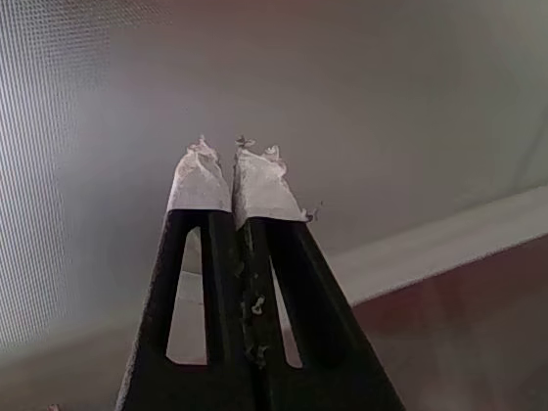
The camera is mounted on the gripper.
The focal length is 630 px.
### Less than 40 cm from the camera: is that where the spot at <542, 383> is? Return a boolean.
false

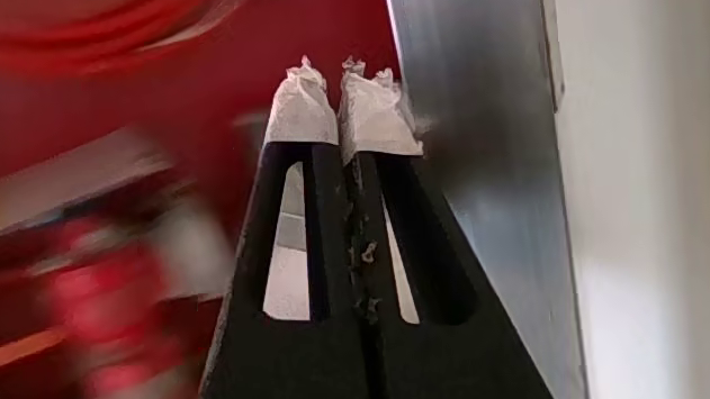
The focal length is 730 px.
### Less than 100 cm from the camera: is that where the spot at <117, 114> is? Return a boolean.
true

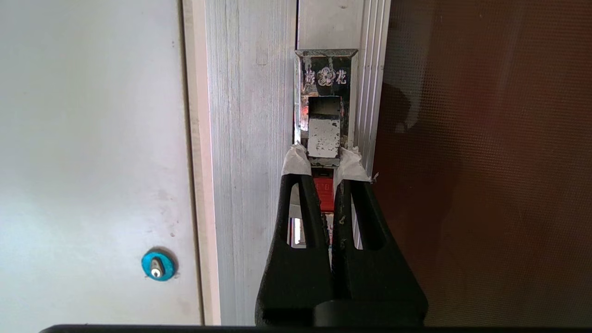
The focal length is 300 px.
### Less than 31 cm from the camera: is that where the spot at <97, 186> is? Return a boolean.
false

